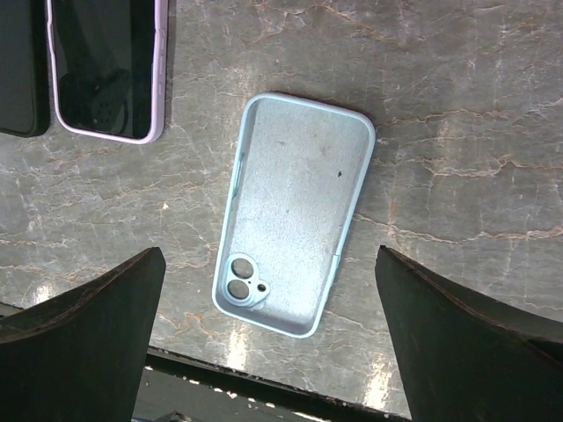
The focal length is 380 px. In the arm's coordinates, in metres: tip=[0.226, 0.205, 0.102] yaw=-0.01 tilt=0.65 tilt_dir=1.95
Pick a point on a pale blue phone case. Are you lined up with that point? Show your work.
Pale blue phone case: pixel (294, 212)
Spot straight below the gripper: (311, 199)
Offset right in the picture ≈ -0.011 m
Offset up in the picture ≈ -0.009 m
Picture right, in the arm's axes = (cos(yaw), sin(yaw)) = (cos(-0.01), sin(-0.01)) = (1.000, -0.010)
Picture up, in the arm's axes = (-sin(yaw), cos(yaw)) = (0.010, 1.000)
Move = offset right * picture right + offset up * picture up = -0.011 * (1.000, -0.010) + (-0.009) * (0.010, 1.000) = (-0.011, -0.009) m
Target = tip + move = (0.226, 0.205) + (-0.011, -0.009) = (0.215, 0.196) m
Distance to move = sqrt((-0.011)^2 + (-0.009)^2) = 0.014 m
Lined up (within 0.02 m)? 0.014 < 0.02, so yes
